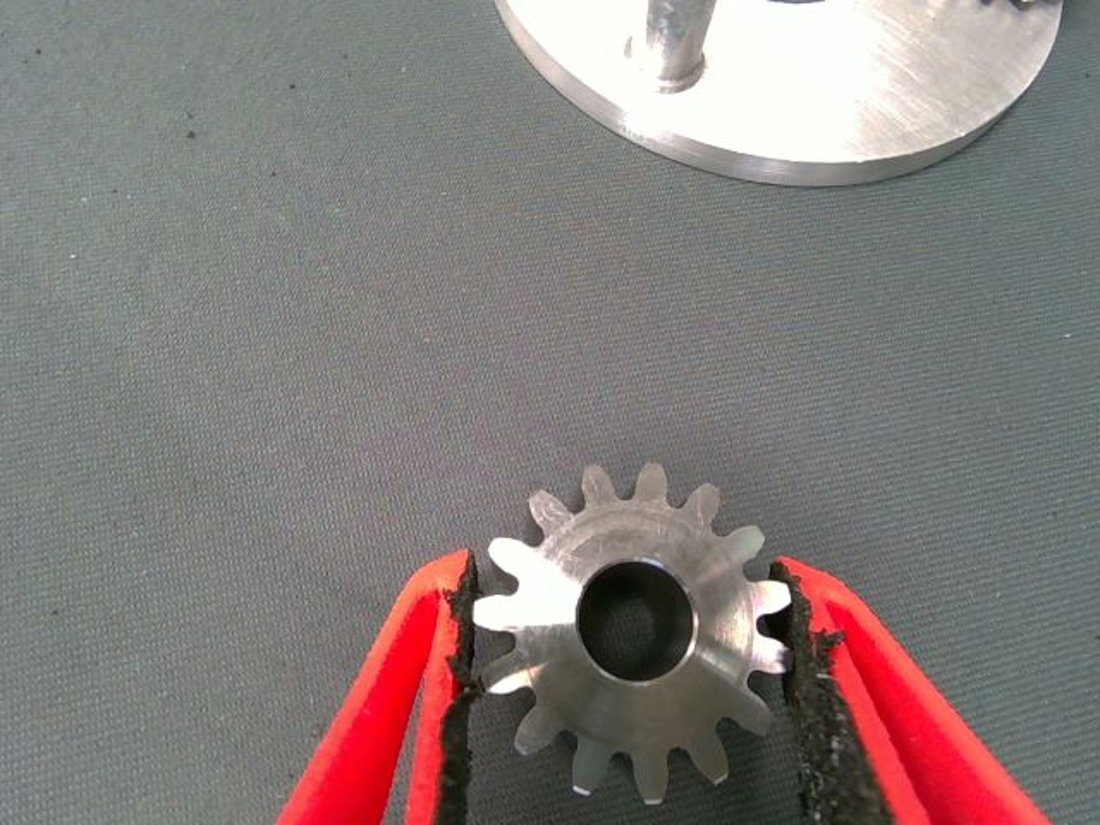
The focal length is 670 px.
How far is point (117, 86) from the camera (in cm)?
13.6
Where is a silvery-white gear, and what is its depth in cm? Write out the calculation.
Location: (650, 549)
Opposite edges: (489, 629), (766, 637)
Size in pixels = sqrt((766 - 489)^2 + (637 - 629)^2) = 277 px
True size: about 3.7 cm
Distance = focal length * true size / size in pixels = 670 * 3.7 / 277 = 8.9 cm
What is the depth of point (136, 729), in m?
0.099
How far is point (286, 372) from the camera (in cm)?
11.9
